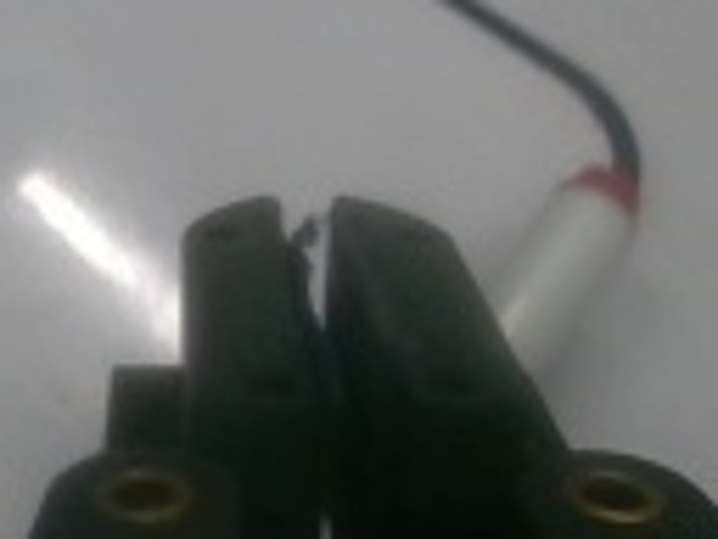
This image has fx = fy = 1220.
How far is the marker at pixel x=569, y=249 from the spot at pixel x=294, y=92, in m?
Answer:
About 0.042 meters
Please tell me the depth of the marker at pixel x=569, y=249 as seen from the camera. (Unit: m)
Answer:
About 0.154 meters
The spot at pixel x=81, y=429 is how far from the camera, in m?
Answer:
About 0.134 meters
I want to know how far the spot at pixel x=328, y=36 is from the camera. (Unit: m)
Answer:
About 0.172 meters
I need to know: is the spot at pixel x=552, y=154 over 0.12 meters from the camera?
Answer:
Yes
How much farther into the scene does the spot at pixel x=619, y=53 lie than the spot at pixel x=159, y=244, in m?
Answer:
About 0.033 meters
